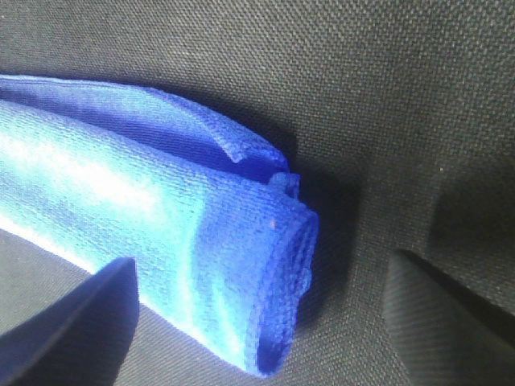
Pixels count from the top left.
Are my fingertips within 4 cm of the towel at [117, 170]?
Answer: No.
